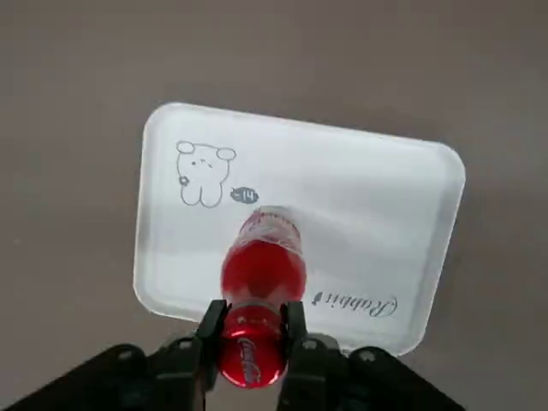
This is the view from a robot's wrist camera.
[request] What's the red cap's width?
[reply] 23 mm.
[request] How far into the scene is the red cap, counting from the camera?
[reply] 125 mm.
